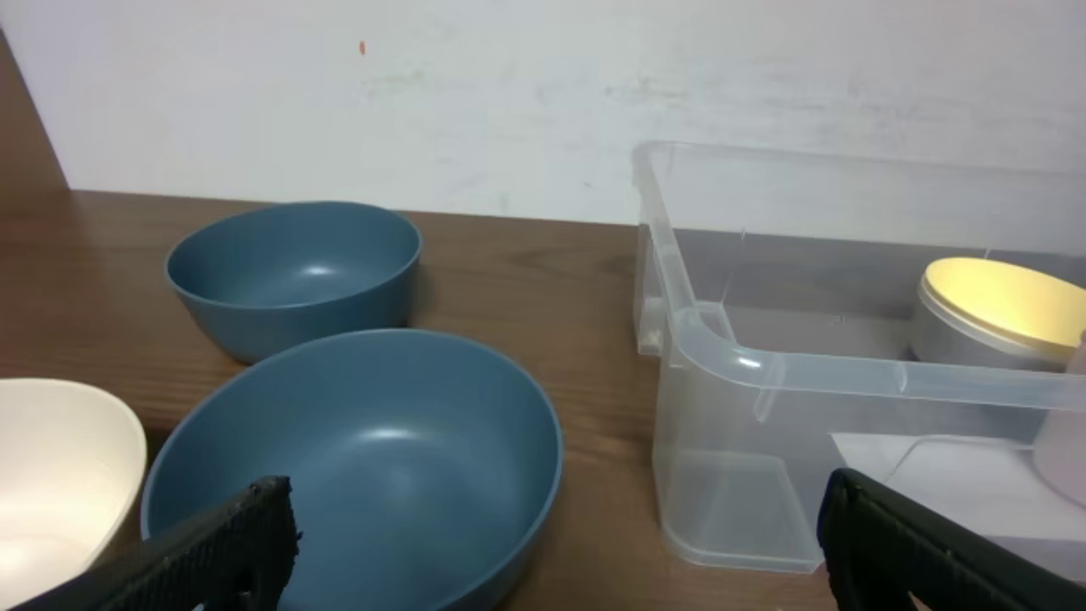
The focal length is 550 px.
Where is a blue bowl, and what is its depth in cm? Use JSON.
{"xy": [292, 274], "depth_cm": 46.1}
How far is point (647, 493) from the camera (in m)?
0.30
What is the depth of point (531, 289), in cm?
48.5
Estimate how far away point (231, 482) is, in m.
0.26
